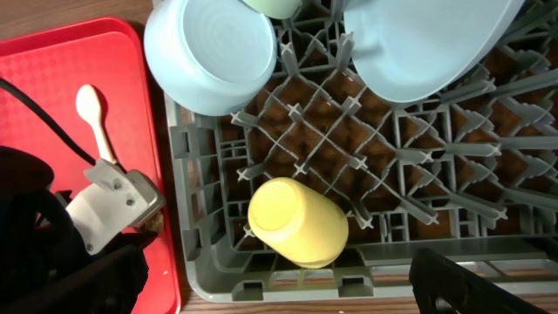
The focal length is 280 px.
The gripper tips — how far from the cup at [297, 221]?
(A) 134 millimetres (B) 243 millimetres
Answer: (A) 134 millimetres
